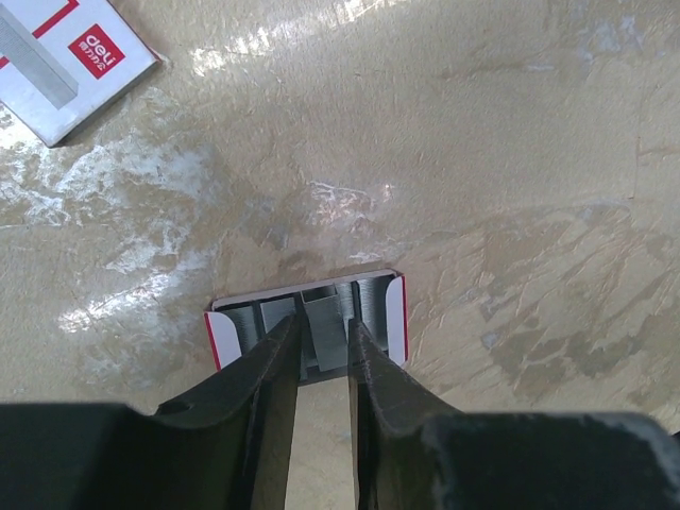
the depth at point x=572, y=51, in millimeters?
151mm
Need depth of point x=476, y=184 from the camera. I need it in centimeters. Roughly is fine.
16cm
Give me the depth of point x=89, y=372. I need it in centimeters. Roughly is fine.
15cm
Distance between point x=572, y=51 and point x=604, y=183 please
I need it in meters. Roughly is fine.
0.06m
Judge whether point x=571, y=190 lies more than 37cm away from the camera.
no
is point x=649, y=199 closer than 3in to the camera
no
